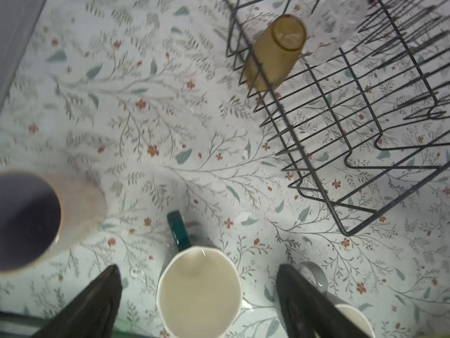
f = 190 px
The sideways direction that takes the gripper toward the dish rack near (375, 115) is right.
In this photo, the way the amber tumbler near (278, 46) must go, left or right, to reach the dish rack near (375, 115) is right.
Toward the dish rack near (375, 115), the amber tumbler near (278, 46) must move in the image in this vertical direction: down.
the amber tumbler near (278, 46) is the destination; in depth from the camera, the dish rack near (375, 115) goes closer
